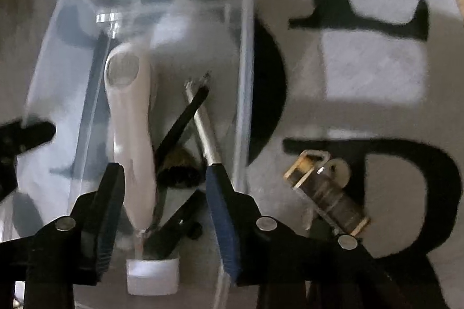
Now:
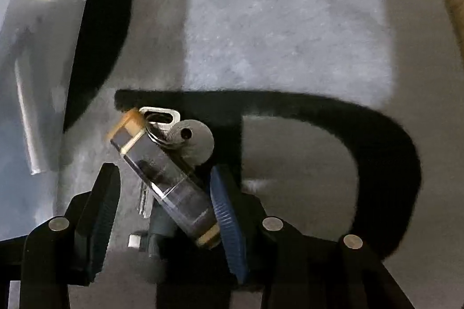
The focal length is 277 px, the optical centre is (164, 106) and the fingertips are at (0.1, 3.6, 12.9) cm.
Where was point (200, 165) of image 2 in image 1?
[343, 189]
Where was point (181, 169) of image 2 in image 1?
[337, 192]
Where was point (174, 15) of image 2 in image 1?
[318, 83]
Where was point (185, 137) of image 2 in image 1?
[333, 170]
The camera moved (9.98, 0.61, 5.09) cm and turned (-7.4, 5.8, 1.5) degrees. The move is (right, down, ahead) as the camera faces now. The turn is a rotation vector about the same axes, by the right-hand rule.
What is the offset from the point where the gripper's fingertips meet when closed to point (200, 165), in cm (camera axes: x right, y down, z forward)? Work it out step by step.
Same point in image 1: (343, 189)
Lens distortion: too large to triangulate
Depth by eye ≈ 14.1 cm
Right of the camera = (x − centre x) × depth / focal length = (200 − 164) × 14.1 / 277 = 1.8 cm
Down from the camera = (y − centre y) × depth / focal length = (165 − 106) × 14.1 / 277 = 3.0 cm
From the fingertips = (right, down, depth) − fingertips = (1.8, 3.0, 14.1) − (0.1, 3.6, 12.9) = (1.7, -0.6, 1.2) cm
Would the fingertips close on that exact spot? maybe
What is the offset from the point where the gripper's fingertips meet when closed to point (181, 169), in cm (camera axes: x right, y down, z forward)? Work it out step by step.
Same point in image 1: (337, 192)
Lens distortion: too large to triangulate
Depth by eye ≈ 13.0 cm
Right of the camera = (x − centre x) × depth / focal length = (181 − 164) × 13.0 / 277 = 0.8 cm
Down from the camera = (y − centre y) × depth / focal length = (169 − 106) × 13.0 / 277 = 3.0 cm
From the fingertips = (right, down, depth) − fingertips = (0.8, 3.0, 13.0) − (0.1, 3.6, 12.9) = (0.7, -0.6, 0.1) cm
Would the fingertips close on that exact spot? yes
